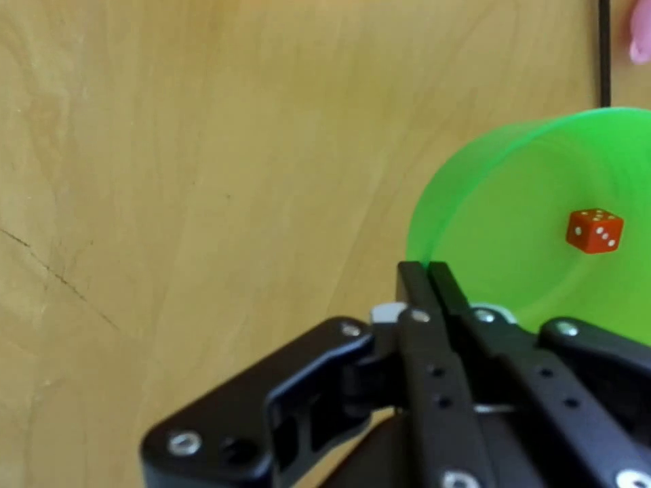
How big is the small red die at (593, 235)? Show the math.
Real span: about 1.9 cm
Opposite edges: (591, 253), (597, 209)
Span in the image = sqrt((597 - 591)^2 + (253 - 209)^2) = 44 px
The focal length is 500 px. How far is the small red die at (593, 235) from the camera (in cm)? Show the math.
Depth = focal length * real span / span in the image = 500 * 1.9 / 44 = 21.6 cm
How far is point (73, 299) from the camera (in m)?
0.35
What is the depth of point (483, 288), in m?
0.23
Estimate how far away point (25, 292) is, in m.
0.34
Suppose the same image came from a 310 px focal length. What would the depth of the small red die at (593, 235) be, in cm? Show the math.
Depth = focal length * real span / span in the image = 310 * 1.9 / 44 = 13.4 cm
